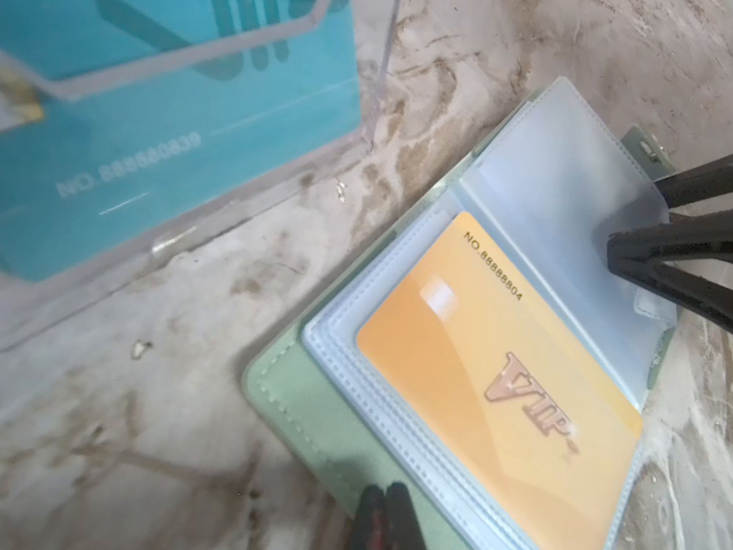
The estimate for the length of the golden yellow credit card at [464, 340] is 8.6 centimetres.
